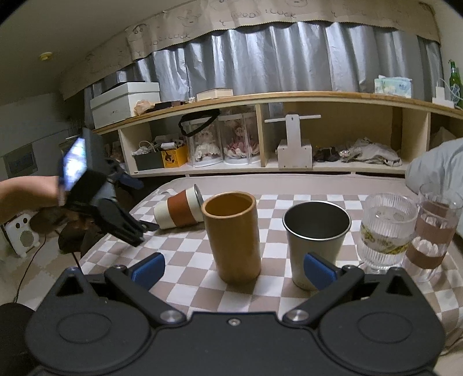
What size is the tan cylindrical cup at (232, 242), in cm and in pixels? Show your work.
True size ≈ 13.5 cm
Edge pixels: (227, 192), (237, 284)
Size in the image = √((237 - 227)² + (284 - 192)²) = 93 px
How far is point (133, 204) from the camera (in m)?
0.967
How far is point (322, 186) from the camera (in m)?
0.639
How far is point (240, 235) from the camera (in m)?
0.264
